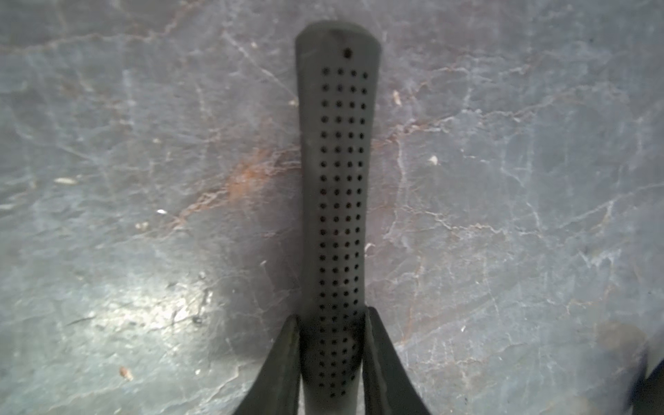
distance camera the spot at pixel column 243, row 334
95 mm
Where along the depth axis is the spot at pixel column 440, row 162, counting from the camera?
102 mm
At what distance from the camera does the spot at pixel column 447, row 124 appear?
100 mm
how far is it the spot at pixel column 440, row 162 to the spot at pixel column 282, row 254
77 mm
